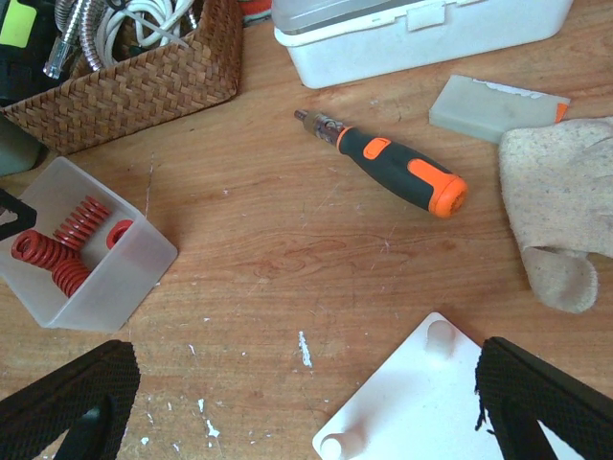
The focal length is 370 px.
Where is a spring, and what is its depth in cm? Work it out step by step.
Location: (33, 248)
Opposite edges: (38, 265), (51, 239)
Apparent span = √((51 - 38)² + (265 - 239)²) = 29 px
True span ≈ 2.6 cm
Depth = focal length · true span / apparent span = 370 · 2.6 / 29 = 33.2 cm
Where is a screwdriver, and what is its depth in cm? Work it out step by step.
Location: (403, 170)
Opposite edges: (369, 173), (389, 140)
Apparent span = √((389 - 369)² + (173 - 140)²) = 39 px
True span ≈ 3.1 cm
Depth = focal length · true span / apparent span = 370 · 3.1 / 39 = 29.4 cm
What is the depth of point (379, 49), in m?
0.350
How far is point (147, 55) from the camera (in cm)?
35.8
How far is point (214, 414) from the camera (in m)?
0.277
